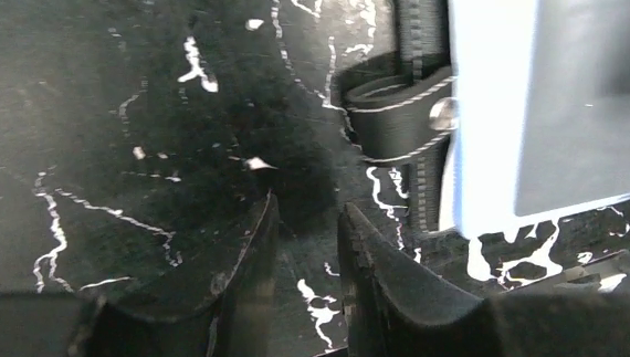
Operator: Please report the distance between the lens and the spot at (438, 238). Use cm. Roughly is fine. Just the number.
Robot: 18
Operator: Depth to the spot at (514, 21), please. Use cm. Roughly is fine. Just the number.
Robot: 12
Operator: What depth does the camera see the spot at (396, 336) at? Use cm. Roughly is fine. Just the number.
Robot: 5
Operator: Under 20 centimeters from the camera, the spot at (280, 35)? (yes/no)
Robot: yes
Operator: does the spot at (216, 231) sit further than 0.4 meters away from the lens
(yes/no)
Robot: no
